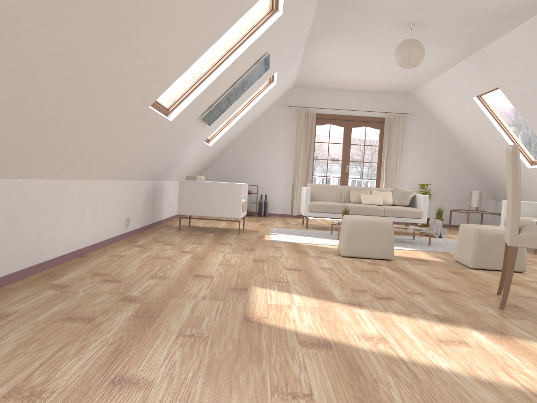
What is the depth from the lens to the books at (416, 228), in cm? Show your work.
Edge pixels: (403, 227), (426, 228)
True size across the line of sight ≈ 31.1 cm
Apparent size = sqrt((426 - 403)^2 + (228 - 227)^2) = 23 px
Focal length ≈ 470 px
Distance = focal length * true size / apparent size = 470 * 31.1 / 23 = 635.5 cm
